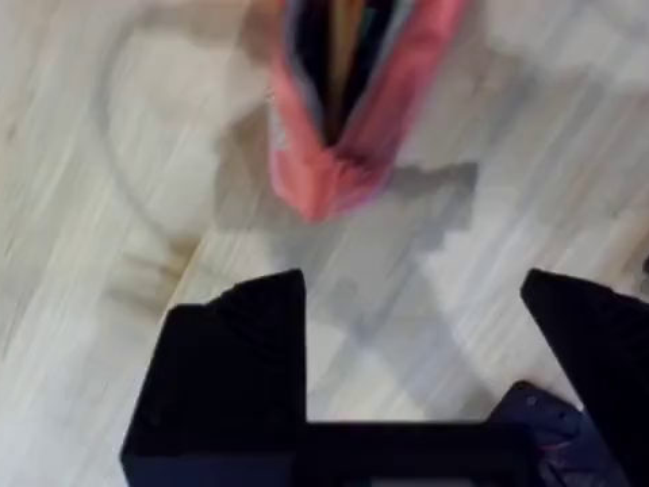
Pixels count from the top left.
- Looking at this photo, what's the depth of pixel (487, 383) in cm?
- roughly 42.7 centimeters
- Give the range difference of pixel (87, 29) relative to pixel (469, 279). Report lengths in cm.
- roughly -8.0 centimeters
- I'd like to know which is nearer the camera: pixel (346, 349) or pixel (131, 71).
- pixel (131, 71)
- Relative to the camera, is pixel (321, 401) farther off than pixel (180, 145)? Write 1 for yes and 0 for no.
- 1
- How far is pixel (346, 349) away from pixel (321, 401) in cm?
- roughly 5.2 centimeters
